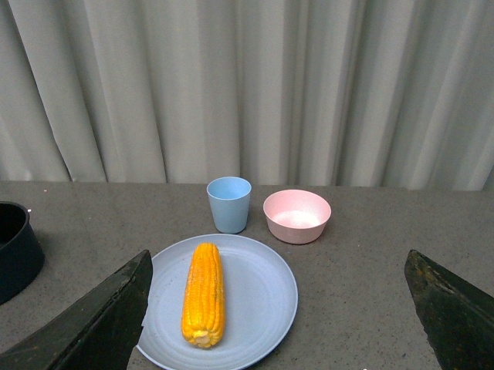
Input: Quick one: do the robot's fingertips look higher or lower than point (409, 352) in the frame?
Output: higher
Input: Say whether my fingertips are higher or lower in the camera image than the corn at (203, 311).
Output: higher
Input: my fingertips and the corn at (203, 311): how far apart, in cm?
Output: 28.7 cm
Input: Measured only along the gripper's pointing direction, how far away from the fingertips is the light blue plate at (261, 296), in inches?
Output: 8.6 in
